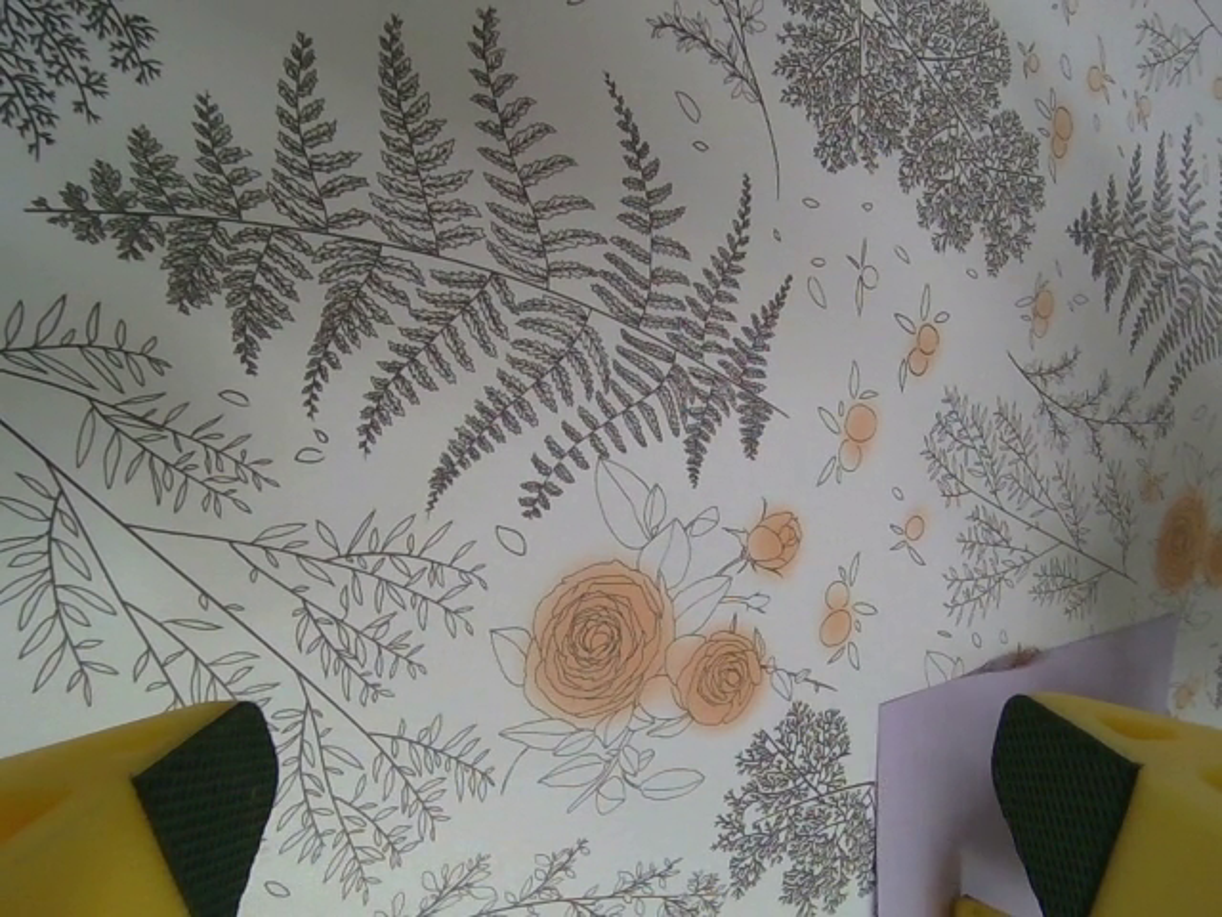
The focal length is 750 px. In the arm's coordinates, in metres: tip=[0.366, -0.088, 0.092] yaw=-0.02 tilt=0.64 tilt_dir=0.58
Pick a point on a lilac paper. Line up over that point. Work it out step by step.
Lilac paper: at (944, 835)
Spot straight below the gripper: (441, 590)
Gap right in the image ≈ 0.176 m
Gap up in the image ≈ -0.119 m
Image right, in the arm's axes = (cos(yaw), sin(yaw)) = (cos(-0.02), sin(-0.02)) = (1.000, -0.020)
Image up, in the arm's axes = (-sin(yaw), cos(yaw)) = (0.020, 1.000)
Move = gap right × image right + gap up × image up = 0.176 × (1.000, -0.020) + (-0.119) × (0.020, 1.000) = (0.174, -0.123) m
New position = tip + move = (0.366, -0.088) + (0.174, -0.123) = (0.540, -0.211) m
Length of the move = √(0.174² + (-0.123)²) = 0.213 m
Lined up to begin with (within 0.02 m)? 0.213 ≥ 0.02, so no
